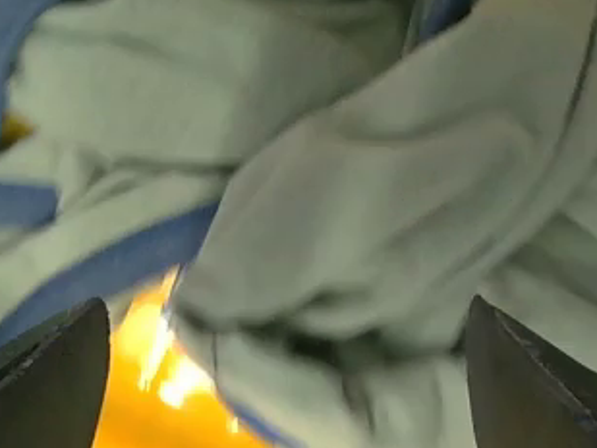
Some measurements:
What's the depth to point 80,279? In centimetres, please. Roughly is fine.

~20 centimetres.

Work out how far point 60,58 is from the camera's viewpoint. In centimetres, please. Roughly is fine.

~18 centimetres.

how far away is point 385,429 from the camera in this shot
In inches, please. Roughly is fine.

~7 inches.

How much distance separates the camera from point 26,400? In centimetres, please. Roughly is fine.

~11 centimetres.

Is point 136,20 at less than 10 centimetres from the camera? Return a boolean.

False

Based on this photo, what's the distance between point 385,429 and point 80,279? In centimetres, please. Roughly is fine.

~9 centimetres.

